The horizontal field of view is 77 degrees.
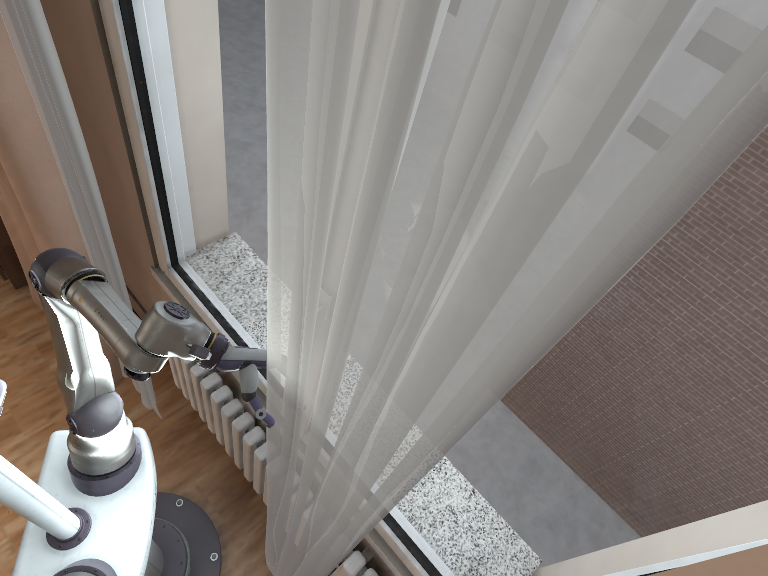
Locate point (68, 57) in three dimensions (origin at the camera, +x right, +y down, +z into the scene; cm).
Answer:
(-84.8, -61.9, 129.1)

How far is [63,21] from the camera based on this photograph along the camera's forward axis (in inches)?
46.73

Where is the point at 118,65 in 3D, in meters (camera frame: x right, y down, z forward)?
(-0.599, -0.502, 1.085)

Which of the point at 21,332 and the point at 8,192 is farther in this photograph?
the point at 21,332

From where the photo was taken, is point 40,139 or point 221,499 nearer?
point 40,139

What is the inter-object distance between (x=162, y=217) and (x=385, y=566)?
122.1cm

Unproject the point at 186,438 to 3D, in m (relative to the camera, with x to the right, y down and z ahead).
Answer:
(-0.846, 0.645, 2.060)

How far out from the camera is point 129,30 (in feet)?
3.315

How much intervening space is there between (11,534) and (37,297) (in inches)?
38.86

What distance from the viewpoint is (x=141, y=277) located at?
6.392 ft

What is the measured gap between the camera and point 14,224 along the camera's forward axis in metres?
1.757

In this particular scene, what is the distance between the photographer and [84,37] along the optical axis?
3.724 feet

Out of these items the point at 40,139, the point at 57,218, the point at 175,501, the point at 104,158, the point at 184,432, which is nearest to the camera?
the point at 40,139

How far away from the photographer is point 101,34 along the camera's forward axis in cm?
107.0

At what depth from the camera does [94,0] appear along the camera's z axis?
1.016m

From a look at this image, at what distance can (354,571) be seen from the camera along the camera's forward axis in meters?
1.353

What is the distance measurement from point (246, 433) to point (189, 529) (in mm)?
628

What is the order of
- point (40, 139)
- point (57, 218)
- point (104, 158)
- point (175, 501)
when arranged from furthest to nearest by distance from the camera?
point (175, 501) > point (104, 158) > point (57, 218) > point (40, 139)

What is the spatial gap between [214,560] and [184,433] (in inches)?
20.98

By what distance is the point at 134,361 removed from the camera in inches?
31.02

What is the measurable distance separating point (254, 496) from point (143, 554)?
896 mm

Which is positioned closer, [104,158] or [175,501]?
[104,158]

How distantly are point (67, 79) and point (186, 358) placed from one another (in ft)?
3.607
